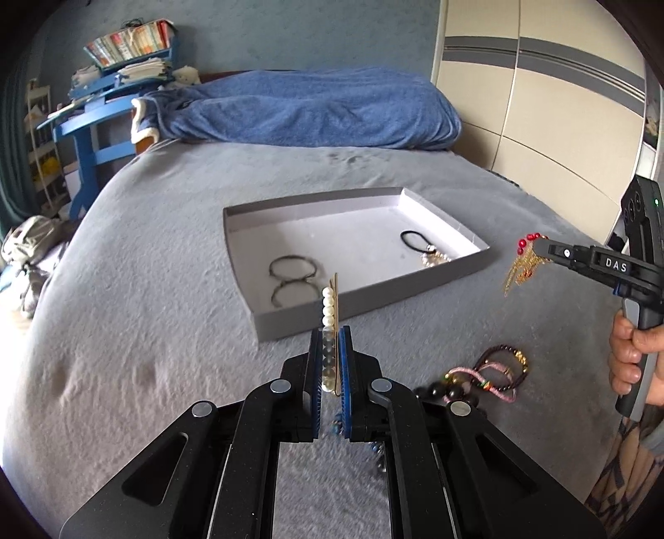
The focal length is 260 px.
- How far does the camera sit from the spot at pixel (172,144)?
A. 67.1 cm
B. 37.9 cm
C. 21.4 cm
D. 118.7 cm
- A.
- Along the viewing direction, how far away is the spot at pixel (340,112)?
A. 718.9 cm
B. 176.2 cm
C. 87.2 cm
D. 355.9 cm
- C.
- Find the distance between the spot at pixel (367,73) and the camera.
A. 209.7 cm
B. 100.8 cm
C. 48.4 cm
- B.
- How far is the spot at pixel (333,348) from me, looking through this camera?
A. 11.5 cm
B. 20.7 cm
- A.
